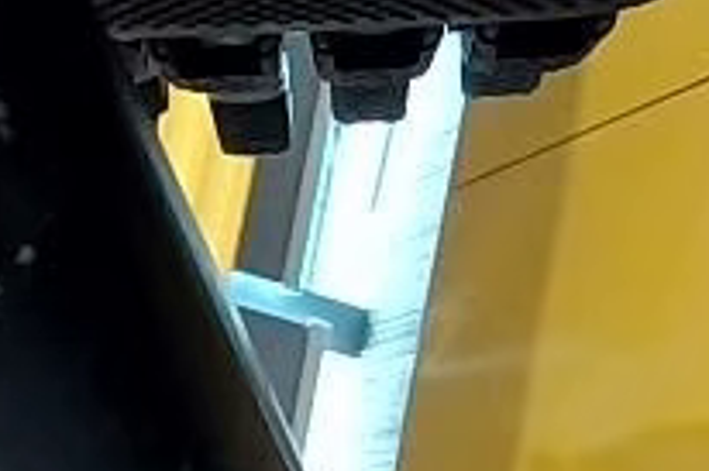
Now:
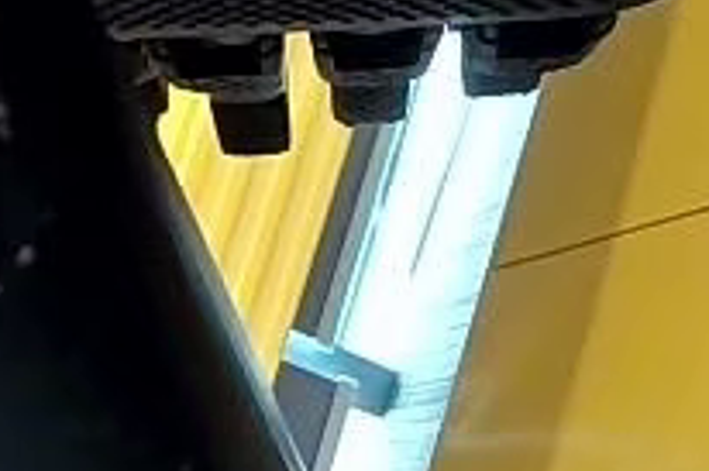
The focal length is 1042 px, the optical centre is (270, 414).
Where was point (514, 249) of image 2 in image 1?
[472, 167]
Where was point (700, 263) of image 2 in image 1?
[659, 154]
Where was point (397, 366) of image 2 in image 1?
[367, 303]
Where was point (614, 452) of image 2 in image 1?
[590, 357]
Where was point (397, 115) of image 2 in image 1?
on the gripper
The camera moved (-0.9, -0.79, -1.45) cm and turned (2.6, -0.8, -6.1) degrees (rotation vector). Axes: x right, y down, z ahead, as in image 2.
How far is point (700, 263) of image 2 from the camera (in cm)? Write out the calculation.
Match in image 1: (659, 154)
Lens distortion: small
With the camera's turn undone = (659, 154) rotated by (-2.6, 0.8, 6.1) degrees = (695, 246)
Parallax in y = 246 − 263 = -17 px
Pixels from centre = 246 − 414 = -168 px
Depth = (focal length × move down − pixels from centre × move ahead) / parallax = (1042 × (-0.79) − (-168) × (-1.45)) / (-17) = (-823.18 − 243.6) / (-17) = -1066.78 / (-17) = 62.8 cm
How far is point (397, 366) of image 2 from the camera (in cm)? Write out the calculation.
Match in image 1: (367, 303)
Lens distortion: small
With the camera's turn undone = (367, 303) rotated by (-2.6, 0.8, 6.1) degrees = (390, 362)
Parallax in x = 390 − 397 = -7 px, too small to triangulate
Depth ≈ 99.7 cm
